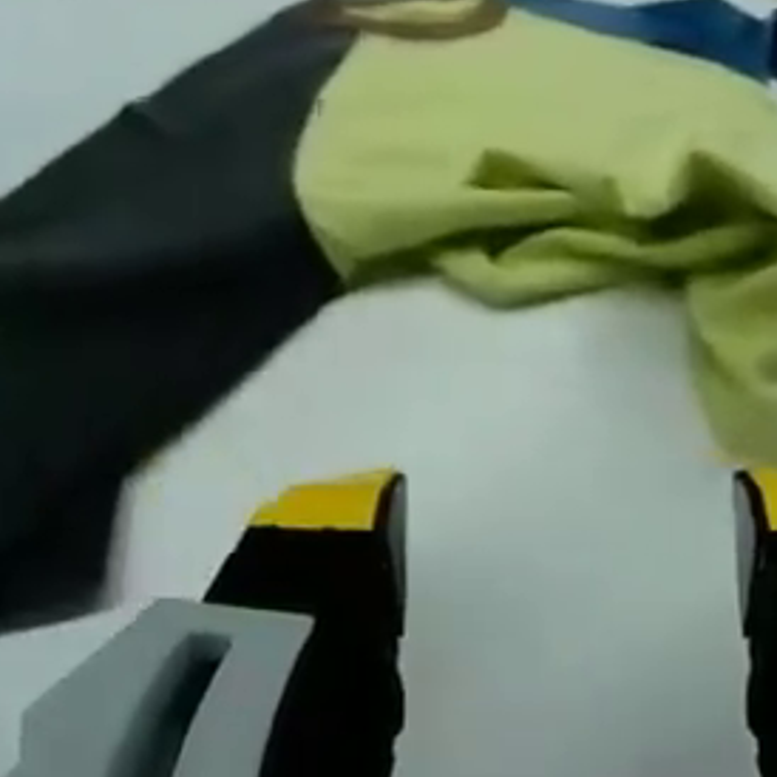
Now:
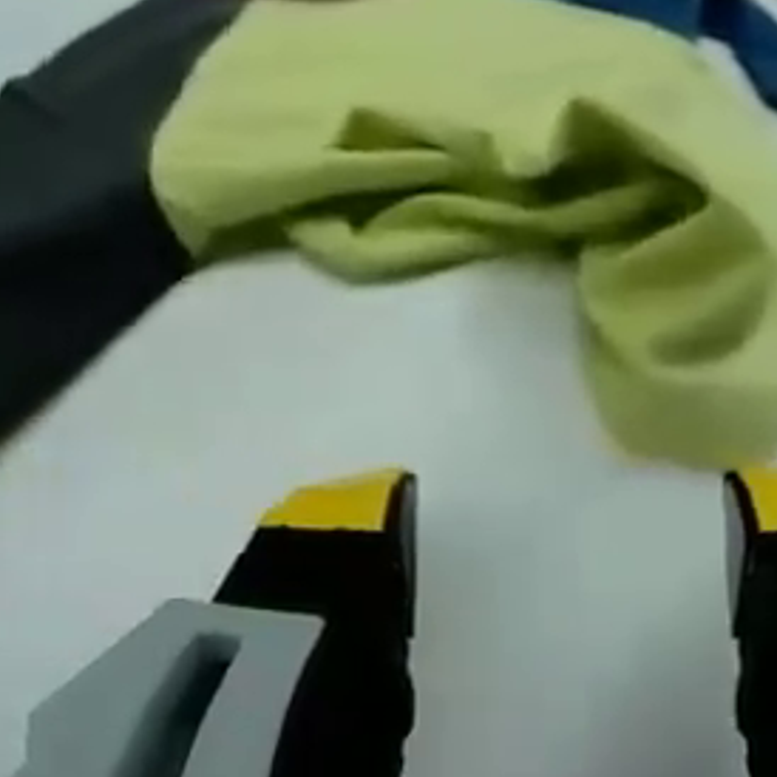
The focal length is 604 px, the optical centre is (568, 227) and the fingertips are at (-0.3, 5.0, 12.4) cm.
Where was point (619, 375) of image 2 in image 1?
[730, 392]
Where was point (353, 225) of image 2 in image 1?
[489, 256]
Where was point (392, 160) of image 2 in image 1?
[523, 198]
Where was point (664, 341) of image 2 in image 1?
[768, 361]
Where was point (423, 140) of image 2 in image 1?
[550, 181]
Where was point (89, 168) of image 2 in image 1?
[223, 195]
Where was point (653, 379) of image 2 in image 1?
[759, 396]
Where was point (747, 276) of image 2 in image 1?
out of view
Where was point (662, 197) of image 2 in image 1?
[760, 236]
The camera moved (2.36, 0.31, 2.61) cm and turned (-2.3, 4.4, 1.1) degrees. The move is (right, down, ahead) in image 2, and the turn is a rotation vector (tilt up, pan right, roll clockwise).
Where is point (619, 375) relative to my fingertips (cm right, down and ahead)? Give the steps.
Match in image 1: (730, 392)
Lens distortion: too large to triangulate
Estimated depth ≈ 16.5 cm
Right of the camera = (x − centre x) × depth / focal length = (619 − 568) × 16.5 / 604 = 1.4 cm
Down from the camera = (y − centre y) × depth / focal length = (375 − 227) × 16.5 / 604 = 4.0 cm
From the fingertips = (right, down, depth) − fingertips = (1.4, 4.0, 16.5) − (-0.3, 5.0, 12.4) = (1.7, -1.0, 4.1) cm
Between the fingers? no
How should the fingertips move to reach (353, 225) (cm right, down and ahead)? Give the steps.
Match in image 1: (489, 256)
Lens distortion: too large to triangulate
Estimated depth ≈ 18.0 cm
Right of the camera ≈ -6.7 cm
Down from the camera ≈ -0.1 cm
From the fingertips = (right, down, depth) − fingertips = (-6.7, -0.1, 18.0) − (-0.3, 5.0, 12.4) = (-6.4, -5.1, 5.6) cm
Between the fingers? no
